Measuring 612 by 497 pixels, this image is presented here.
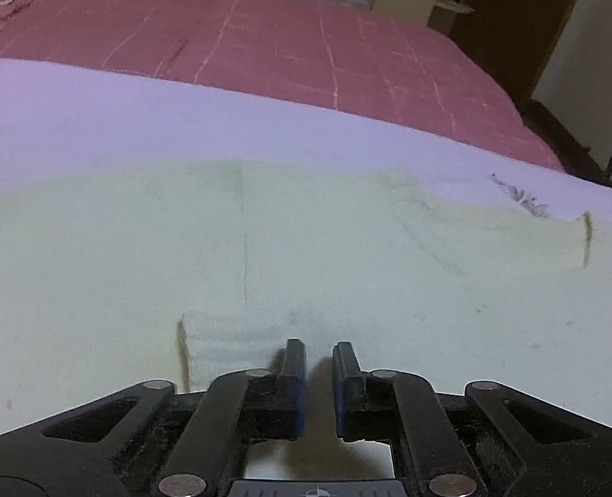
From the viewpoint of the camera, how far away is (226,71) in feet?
2.98

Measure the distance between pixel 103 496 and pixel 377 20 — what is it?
1809 millimetres

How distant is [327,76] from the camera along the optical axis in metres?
1.03

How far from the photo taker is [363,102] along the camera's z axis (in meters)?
0.97

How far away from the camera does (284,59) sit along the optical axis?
41.32 inches

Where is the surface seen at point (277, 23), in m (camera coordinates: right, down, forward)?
(-0.085, -0.661, 1.259)

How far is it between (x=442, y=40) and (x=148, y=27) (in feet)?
3.78

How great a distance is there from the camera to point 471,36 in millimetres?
2697

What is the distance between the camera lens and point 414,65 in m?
1.28

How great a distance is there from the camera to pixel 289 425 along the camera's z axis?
0.10 metres

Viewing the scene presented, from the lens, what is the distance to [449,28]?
102.79 inches

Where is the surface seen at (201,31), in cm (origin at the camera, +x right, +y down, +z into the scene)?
(-27.6, -56.6, 110.6)

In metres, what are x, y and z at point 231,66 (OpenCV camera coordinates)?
(-0.161, -0.387, 0.934)

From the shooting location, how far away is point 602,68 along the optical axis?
248.8cm

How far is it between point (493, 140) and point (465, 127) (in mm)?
76
